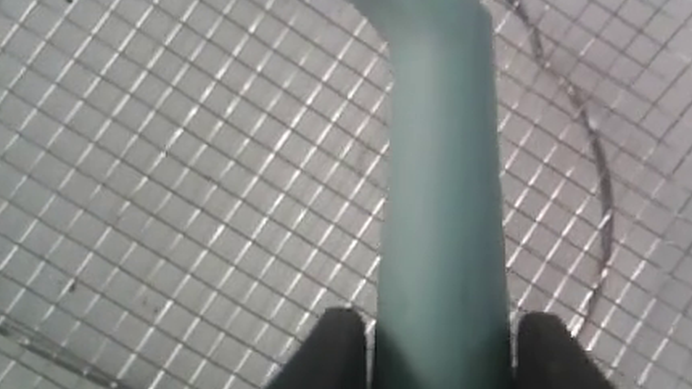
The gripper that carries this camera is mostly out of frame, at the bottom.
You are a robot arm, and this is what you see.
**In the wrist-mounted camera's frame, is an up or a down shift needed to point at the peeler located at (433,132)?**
up

